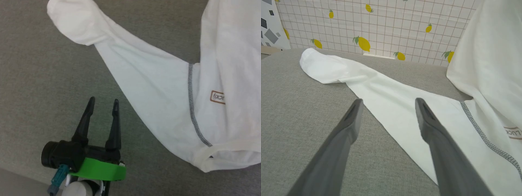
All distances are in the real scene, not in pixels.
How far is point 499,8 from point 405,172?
0.33 m

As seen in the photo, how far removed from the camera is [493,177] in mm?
168

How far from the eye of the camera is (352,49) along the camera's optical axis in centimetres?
90.7

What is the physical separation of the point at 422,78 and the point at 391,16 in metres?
0.61

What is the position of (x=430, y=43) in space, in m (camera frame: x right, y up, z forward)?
(0.241, 0.339, 0.828)

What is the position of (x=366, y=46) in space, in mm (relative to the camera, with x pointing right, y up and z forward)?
(-168, 353, 882)

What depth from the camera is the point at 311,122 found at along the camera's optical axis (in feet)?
0.63

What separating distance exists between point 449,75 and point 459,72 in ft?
0.09

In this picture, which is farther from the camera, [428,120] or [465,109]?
[465,109]

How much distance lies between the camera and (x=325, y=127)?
189 mm

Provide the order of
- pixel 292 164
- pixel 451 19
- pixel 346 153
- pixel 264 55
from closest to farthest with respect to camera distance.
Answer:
pixel 346 153 < pixel 292 164 < pixel 451 19 < pixel 264 55

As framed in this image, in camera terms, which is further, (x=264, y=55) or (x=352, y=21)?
(x=264, y=55)

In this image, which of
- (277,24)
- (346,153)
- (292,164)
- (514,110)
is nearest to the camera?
(346,153)

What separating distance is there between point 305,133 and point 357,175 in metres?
0.09

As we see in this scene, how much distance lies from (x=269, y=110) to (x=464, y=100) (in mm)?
352

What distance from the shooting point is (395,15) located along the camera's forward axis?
2.448ft

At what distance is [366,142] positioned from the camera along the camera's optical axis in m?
0.18

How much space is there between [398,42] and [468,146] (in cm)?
78.0

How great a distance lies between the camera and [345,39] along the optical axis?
0.87m

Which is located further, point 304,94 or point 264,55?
point 264,55

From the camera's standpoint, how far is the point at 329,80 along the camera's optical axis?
265mm

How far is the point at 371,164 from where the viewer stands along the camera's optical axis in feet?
0.53

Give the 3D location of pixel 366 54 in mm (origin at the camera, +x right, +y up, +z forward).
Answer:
(-175, 304, 904)
